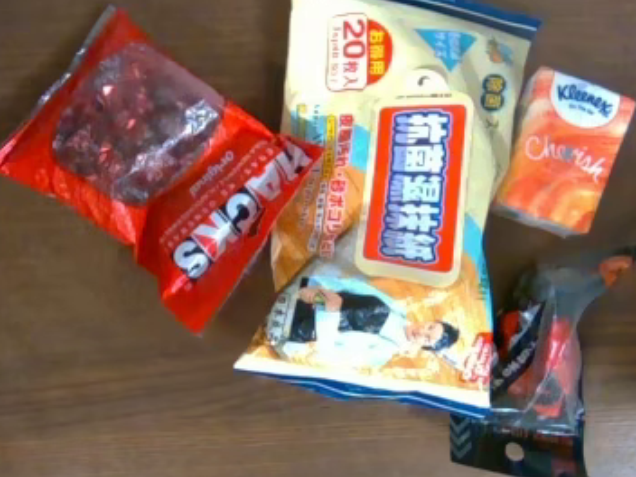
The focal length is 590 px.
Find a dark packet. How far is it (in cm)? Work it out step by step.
Pixel: (521, 443)
Endpoints: (510, 474), (566, 261)
Size in pixels = √((566 - 510)² + (474 - 261)²) = 220 px
True size ≈ 11.8 cm
Depth = focal length × true size / size in pixels = 590 × 11.8 / 220 = 31.6 cm
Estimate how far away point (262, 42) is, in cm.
33.4
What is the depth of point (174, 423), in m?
0.336
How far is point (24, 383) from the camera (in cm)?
33.8
